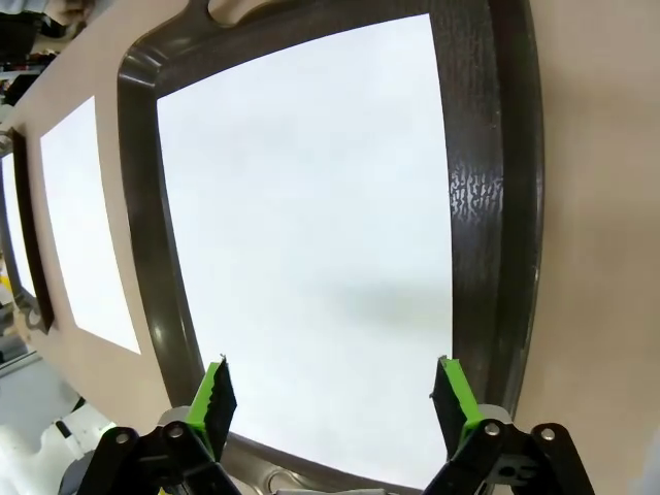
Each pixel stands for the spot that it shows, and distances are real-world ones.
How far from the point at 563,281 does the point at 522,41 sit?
11.3 cm

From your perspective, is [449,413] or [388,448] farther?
[388,448]

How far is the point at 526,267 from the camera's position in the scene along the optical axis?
6.13 inches

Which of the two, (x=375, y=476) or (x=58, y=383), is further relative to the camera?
(x=58, y=383)

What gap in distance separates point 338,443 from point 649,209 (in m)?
0.25

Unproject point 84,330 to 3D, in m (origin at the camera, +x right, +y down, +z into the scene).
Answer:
(-0.384, 0.110, 0.477)

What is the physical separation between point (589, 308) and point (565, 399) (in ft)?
0.18

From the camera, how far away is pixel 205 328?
0.29 metres

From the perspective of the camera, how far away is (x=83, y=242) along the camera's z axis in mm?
398

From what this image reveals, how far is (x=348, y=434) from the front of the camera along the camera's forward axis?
0.818ft

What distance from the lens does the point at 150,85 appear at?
0.25 meters

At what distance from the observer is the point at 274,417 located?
0.930 ft

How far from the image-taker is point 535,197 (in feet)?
0.45

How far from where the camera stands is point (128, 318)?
377mm

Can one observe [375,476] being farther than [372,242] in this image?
Yes

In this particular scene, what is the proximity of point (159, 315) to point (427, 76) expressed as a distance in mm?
274

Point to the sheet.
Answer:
(310, 237)

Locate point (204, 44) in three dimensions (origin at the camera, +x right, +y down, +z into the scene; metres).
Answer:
(-0.088, -0.147, 0.216)
